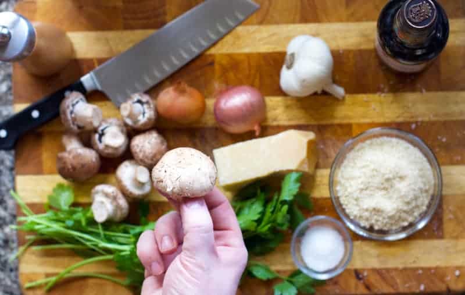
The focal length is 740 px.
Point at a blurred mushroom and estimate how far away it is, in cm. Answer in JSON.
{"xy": [77, 160], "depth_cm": 68.5}
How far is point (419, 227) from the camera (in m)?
0.69
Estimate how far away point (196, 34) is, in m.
0.70
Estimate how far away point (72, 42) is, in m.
0.72
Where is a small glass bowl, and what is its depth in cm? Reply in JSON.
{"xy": [420, 218], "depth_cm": 68.8}
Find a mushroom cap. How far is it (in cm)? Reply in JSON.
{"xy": [184, 174], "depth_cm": 53.4}
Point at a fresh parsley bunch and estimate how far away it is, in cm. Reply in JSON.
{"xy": [83, 237], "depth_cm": 69.9}
